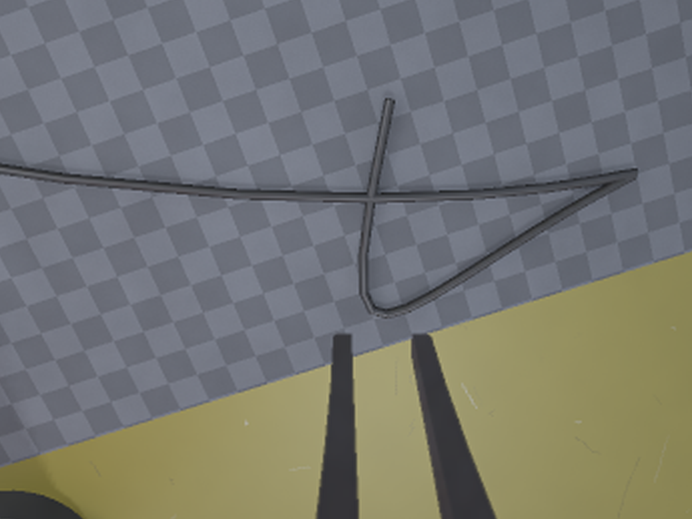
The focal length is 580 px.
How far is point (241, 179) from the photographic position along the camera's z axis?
0.878 ft

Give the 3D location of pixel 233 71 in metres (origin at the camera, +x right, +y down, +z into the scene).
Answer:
(-0.050, -0.084, 0.248)

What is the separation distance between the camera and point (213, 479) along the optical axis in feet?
1.102

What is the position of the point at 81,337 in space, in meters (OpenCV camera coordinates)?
(-0.133, 0.038, 0.297)

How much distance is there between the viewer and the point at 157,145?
0.259 m

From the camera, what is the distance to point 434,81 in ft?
0.831

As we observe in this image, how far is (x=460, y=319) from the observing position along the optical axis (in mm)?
302

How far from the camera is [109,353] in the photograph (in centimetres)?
30.1

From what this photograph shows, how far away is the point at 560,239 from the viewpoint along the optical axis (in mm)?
287

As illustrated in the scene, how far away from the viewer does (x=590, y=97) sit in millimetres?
259

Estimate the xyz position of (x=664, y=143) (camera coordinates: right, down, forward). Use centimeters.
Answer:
(15.2, -5.6, 27.0)

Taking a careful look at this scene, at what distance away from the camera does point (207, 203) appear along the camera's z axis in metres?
0.272
